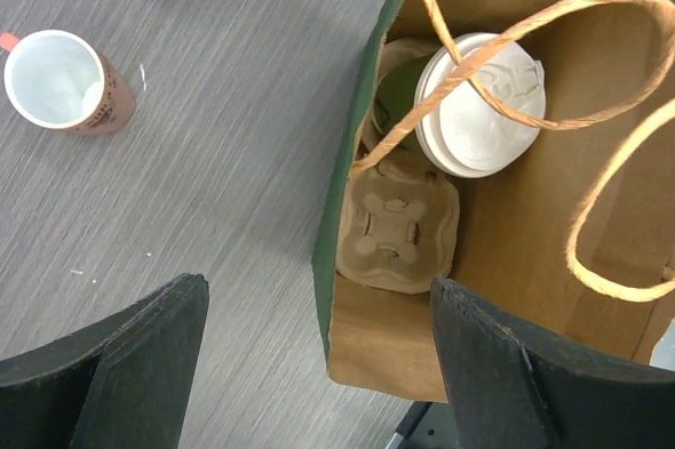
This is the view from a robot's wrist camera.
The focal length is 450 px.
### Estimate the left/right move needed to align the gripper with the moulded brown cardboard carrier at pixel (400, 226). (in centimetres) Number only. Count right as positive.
7.1

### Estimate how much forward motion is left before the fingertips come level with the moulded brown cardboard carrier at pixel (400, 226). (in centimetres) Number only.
17.7

